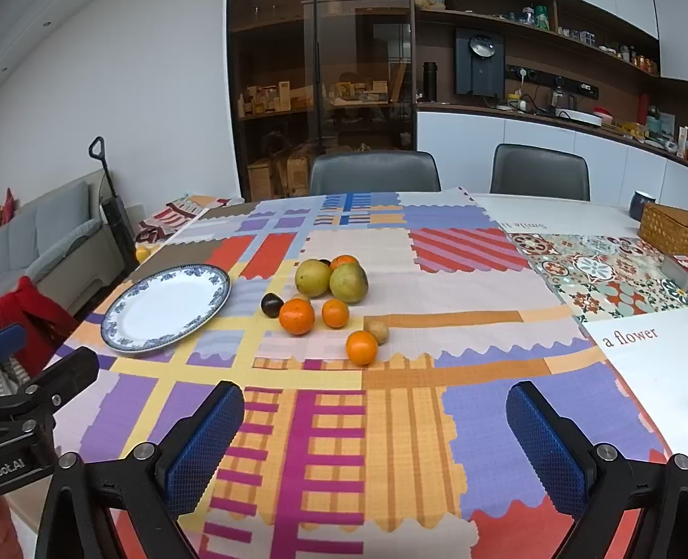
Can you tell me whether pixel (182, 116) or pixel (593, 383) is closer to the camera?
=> pixel (593, 383)
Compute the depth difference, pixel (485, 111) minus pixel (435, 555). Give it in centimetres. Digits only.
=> 97.5
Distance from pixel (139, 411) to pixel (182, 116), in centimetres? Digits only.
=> 185.7
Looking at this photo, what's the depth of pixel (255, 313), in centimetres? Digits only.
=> 39.9
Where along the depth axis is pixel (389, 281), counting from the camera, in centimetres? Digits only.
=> 44.4
